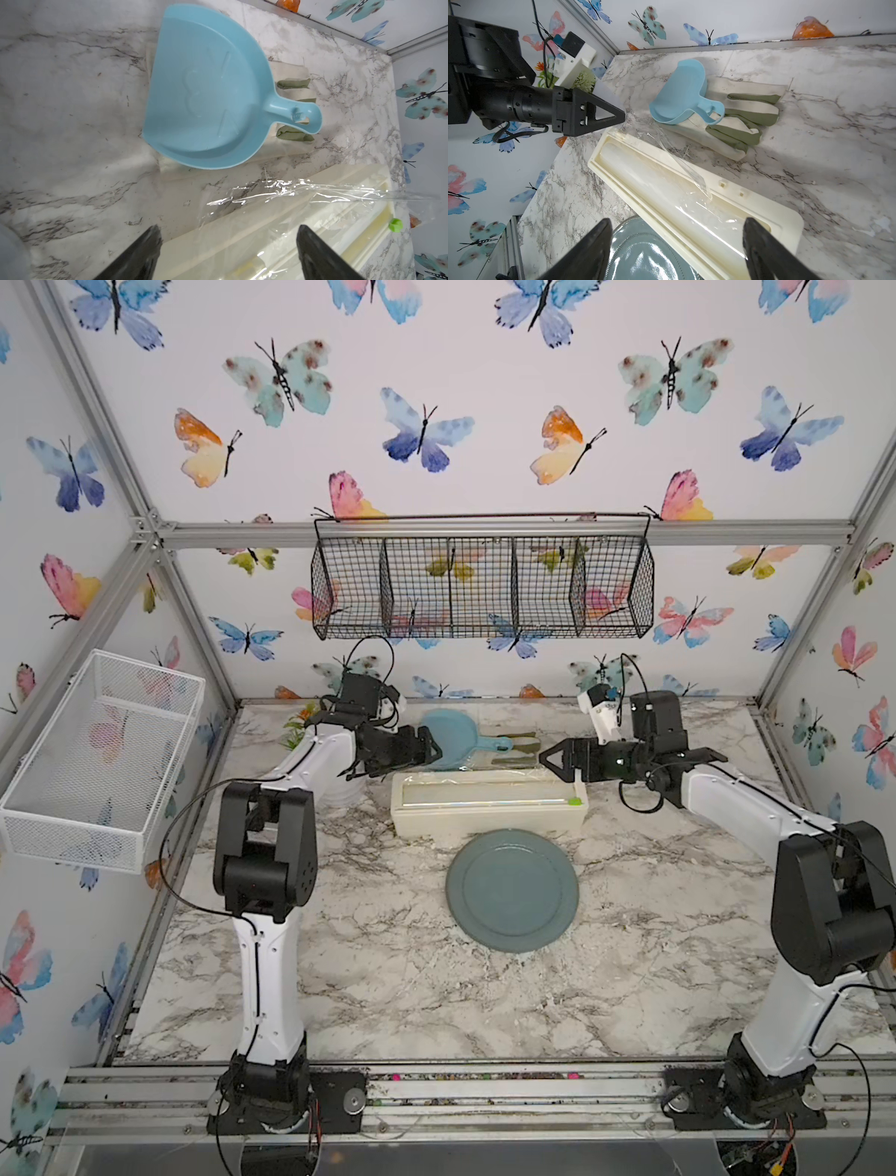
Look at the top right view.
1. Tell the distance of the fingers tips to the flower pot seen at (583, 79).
about 12.9 inches
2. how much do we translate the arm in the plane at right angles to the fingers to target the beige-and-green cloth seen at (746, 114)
4.6 inches right / 0.3 inches up
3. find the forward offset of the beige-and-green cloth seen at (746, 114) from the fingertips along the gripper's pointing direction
about 7.2 inches
